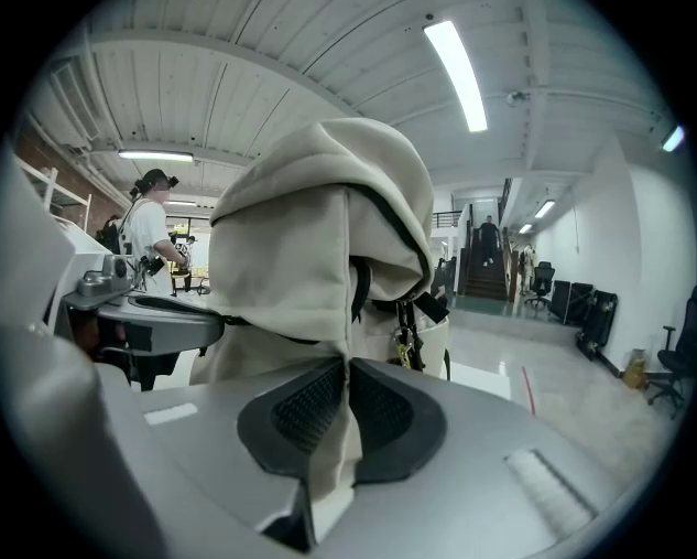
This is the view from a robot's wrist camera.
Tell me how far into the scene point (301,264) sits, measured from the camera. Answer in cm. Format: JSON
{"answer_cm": 11.7}
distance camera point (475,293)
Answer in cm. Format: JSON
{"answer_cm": 360.2}
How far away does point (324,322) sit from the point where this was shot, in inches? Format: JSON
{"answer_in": 4.1}
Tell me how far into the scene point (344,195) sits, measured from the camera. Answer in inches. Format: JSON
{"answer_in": 3.6}
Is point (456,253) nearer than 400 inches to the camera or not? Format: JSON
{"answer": true}
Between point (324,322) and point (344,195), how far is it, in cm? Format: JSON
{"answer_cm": 8.0}
